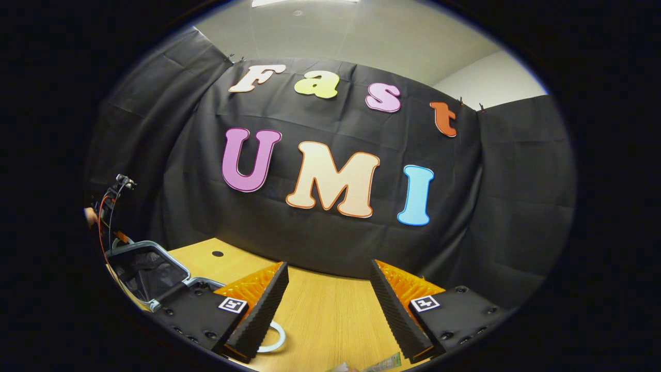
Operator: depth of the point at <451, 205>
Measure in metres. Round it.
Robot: About 0.70 meters from the camera.
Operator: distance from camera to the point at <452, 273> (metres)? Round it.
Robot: 0.72 meters from the camera.
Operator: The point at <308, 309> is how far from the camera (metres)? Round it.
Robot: The camera is 0.39 meters from the point at <308, 309>.
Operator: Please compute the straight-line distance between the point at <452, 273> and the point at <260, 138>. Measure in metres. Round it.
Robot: Roughly 1.39 meters.
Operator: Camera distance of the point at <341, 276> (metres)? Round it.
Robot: Roughly 0.65 meters from the viewpoint.
